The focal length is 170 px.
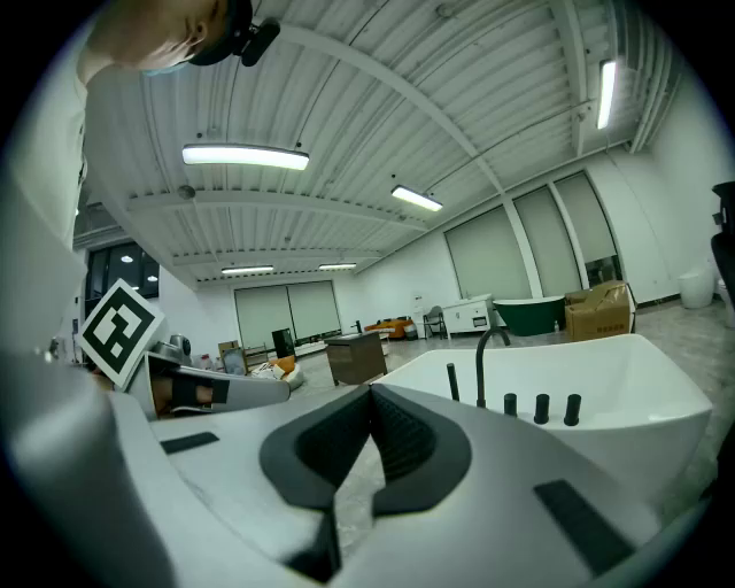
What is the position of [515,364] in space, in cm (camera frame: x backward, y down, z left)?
(-90.9, 45.8, -97.0)

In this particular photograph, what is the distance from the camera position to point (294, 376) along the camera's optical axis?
107.59 inches

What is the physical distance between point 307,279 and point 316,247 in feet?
6.203

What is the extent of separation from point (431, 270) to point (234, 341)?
6.071 meters

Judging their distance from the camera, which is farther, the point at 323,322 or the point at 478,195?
the point at 323,322

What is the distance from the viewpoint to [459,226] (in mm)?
3806

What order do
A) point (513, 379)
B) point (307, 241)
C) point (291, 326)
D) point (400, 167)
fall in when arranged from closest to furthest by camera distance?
point (513, 379)
point (400, 167)
point (307, 241)
point (291, 326)

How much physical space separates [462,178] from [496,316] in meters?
2.866

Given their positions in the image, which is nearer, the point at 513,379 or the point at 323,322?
the point at 513,379

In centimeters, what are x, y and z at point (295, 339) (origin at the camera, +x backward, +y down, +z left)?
(-536.7, 143.3, 242.8)

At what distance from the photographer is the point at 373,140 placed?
166.2 cm

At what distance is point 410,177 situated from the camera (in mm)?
2428

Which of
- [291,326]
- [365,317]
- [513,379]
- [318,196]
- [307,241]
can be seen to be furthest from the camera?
[365,317]

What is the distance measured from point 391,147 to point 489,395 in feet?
9.125

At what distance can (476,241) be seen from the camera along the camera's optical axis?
3.561 m

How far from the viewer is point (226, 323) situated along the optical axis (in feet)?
14.480

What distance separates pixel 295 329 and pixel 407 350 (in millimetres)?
3697

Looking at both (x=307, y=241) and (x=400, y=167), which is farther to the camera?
(x=307, y=241)

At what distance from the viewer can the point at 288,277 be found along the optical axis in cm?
557.4

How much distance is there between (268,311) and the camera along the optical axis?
5147 millimetres

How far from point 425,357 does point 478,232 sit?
3560 mm

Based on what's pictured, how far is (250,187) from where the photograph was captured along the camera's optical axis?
187.2cm

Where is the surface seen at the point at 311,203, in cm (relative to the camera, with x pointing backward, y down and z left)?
(-240.9, -141.8, 88.6)
